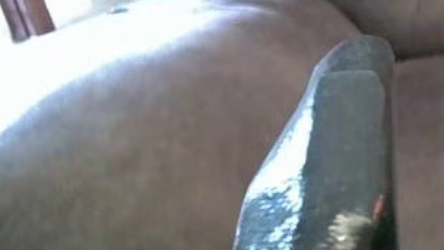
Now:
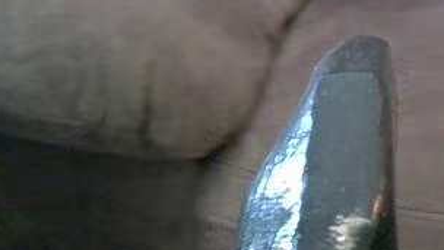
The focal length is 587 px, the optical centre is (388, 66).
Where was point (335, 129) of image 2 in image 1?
on the gripper
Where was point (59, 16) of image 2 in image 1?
[131, 227]
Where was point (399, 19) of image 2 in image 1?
[431, 169]
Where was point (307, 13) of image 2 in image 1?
hidden
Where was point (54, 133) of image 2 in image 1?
out of view
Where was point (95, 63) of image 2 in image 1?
out of view
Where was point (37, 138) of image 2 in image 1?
out of view
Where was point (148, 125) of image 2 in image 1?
out of view
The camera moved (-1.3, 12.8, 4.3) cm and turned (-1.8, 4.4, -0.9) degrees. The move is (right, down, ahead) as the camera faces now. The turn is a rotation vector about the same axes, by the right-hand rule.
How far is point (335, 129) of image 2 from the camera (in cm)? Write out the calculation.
In image 1: it moves with the camera, so can't triangulate
Depth by eye ≈ 6.6 cm
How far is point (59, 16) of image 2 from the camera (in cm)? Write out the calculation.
In image 1: (131, 227)
Lens distortion: small
Corrected for the turn = (131, 227) rotated by (1.8, -4.4, 0.9) degrees = (75, 208)
Shift in y = 208 − 16 = 192 px
Pixels from centre = 208 − 66 = 142 px
Depth = (focal length × move down − pixels from centre × move ahead) ÷ shift = (587 × 12.8 − 142 × 4.3) ÷ 192 = (7513.6 − 610.6) ÷ 192 = 6903 ÷ 192 = 36.0 cm
